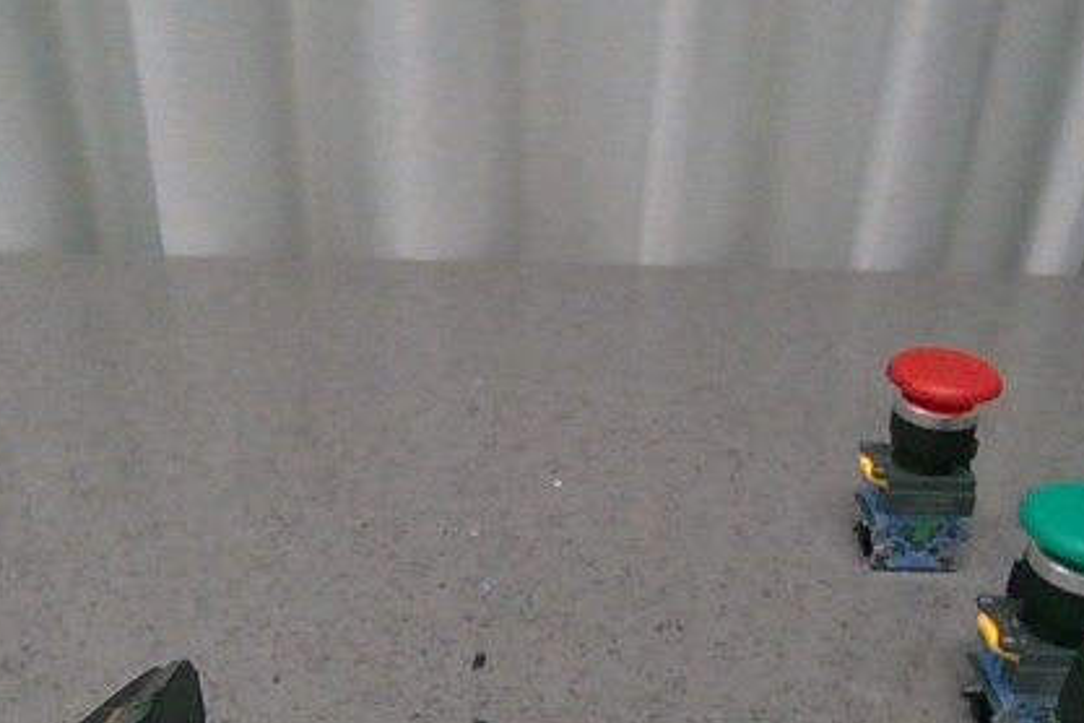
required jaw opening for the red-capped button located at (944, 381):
37 millimetres
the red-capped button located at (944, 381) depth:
352 millimetres
